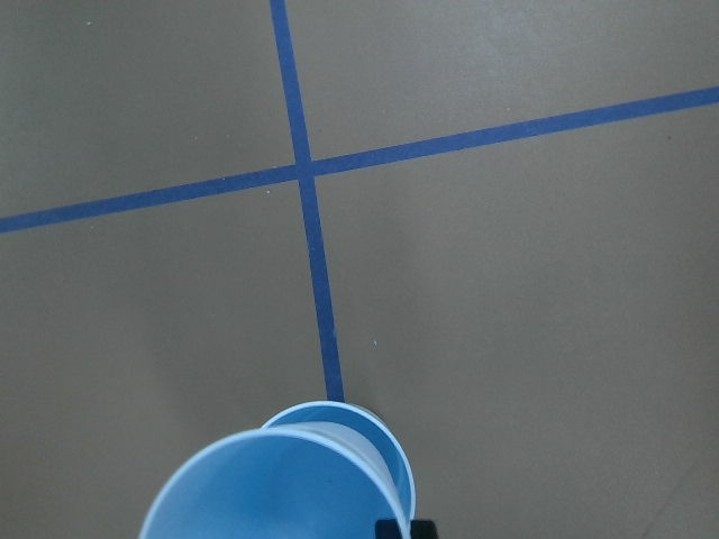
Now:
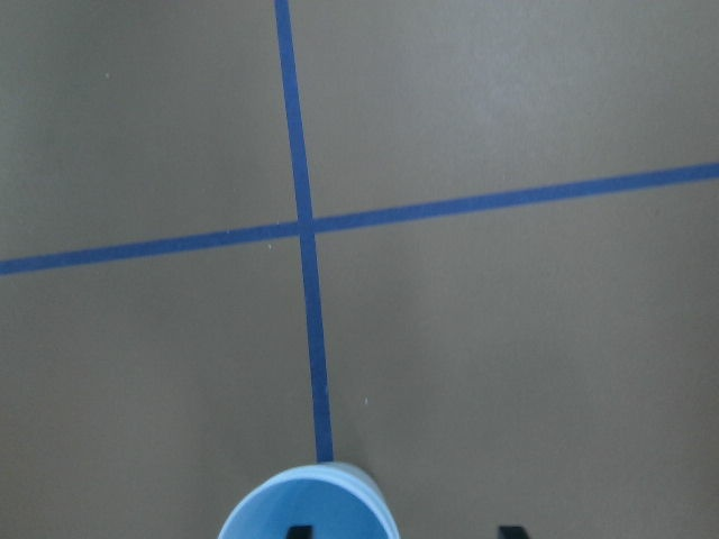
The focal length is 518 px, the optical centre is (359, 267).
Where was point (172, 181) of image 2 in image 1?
[164, 129]
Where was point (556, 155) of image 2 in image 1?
[562, 83]
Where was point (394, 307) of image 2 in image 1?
[400, 247]
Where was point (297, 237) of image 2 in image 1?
[295, 181]
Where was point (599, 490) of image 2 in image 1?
[615, 422]
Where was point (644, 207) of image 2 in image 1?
[655, 133]
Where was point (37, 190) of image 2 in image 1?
[25, 145]
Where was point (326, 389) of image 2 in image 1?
[333, 333]
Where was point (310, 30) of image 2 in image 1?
out of view
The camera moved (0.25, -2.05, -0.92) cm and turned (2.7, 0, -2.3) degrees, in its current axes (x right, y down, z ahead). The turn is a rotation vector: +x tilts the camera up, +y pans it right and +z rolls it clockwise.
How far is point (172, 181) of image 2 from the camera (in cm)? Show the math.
Same point in image 1: (164, 129)
Lens distortion: small
Without the rotation = (164, 129) rotated by (-2.7, 0, 2.3) degrees = (171, 147)
Disparity in y = 147 - 181 = -34 px
Pixels from centre = 147 - 267 = -120 px
Depth = (focal length · move down - pixels from centre · move ahead) / disparity = (518 · (-2.05) - (-120) · (-0.92)) / (-34) = (-1061.9 - 110.4) / (-34) = -1172.3 / (-34) = 34.5 cm
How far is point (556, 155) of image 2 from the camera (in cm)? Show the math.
Same point in image 1: (562, 83)
Lens distortion: small
Without the rotation = (562, 83) rotated by (-2.7, 0, 2.3) degrees = (566, 118)
Disparity in y = 118 - 155 = -37 px
Pixels from centre = 118 - 267 = -149 px
Depth = (focal length · move down - pixels from centre · move ahead) / disparity = (518 · (-2.05) - (-149) · (-0.92)) / (-37) = (-1061.9 - 137.08) / (-37) = -1198.98 / (-37) = 32.4 cm
